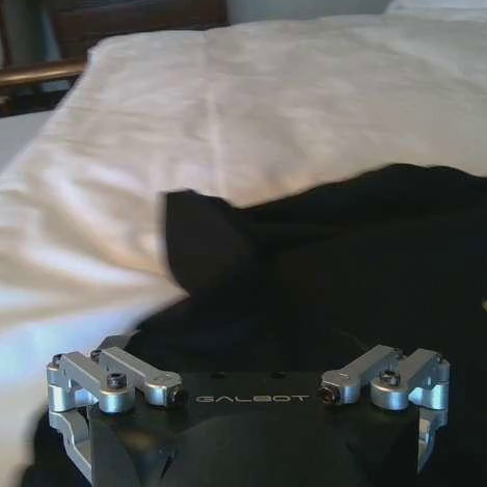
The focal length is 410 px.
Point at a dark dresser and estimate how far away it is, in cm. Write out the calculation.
Position in the image: (85, 15)
Edges: (52, 23), (226, 23)
Span in pixels = 226 − 52 = 174 px
Real span ≈ 110.9 cm
Distance from the camera = focal length × real span ÷ span in pixels = 410 × 110.9 ÷ 174 = 261.3 cm
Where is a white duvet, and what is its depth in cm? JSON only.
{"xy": [249, 113], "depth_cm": 55.7}
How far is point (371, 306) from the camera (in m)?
0.240
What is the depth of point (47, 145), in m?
0.562
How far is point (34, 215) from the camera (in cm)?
40.6
